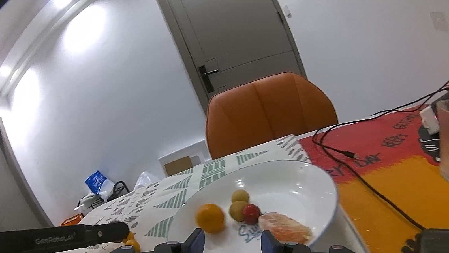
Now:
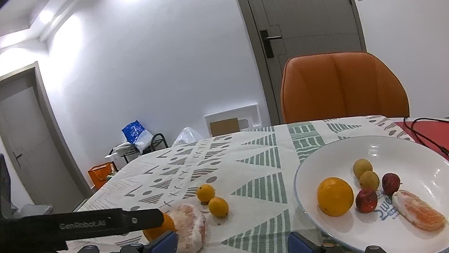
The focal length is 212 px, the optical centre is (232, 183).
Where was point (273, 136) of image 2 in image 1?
[188, 178]
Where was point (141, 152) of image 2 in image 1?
[105, 201]
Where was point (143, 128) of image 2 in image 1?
[104, 178]
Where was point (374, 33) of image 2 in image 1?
[307, 47]
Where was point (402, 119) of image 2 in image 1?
[314, 132]
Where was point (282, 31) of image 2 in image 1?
[219, 64]
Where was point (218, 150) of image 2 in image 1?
[146, 198]
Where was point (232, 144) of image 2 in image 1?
[157, 191]
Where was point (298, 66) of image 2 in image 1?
[220, 102]
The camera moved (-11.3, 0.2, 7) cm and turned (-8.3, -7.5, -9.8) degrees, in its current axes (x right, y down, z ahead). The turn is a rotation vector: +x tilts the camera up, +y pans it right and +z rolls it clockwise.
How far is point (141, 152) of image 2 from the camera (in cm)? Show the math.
In image 1: (105, 201)
Lens distortion: too large to triangulate
Depth by eye ≈ 180.4 cm
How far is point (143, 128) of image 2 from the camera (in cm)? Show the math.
In image 1: (104, 178)
Lens distortion: too large to triangulate
Depth by eye ≈ 190.1 cm
